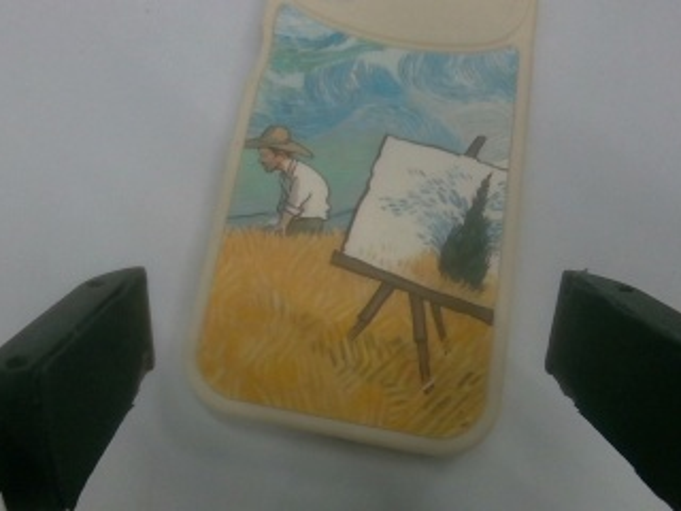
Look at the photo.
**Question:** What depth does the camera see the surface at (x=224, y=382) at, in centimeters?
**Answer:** 11.7 centimeters, roughly.

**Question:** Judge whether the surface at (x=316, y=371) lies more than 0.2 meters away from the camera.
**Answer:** no

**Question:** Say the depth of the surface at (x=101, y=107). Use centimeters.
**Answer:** 13.8 centimeters.

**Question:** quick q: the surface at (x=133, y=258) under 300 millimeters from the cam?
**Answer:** yes

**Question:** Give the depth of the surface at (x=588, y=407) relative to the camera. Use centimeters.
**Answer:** Its depth is about 8.5 centimeters.

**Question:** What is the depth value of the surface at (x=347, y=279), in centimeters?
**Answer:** Around 12.6 centimeters.

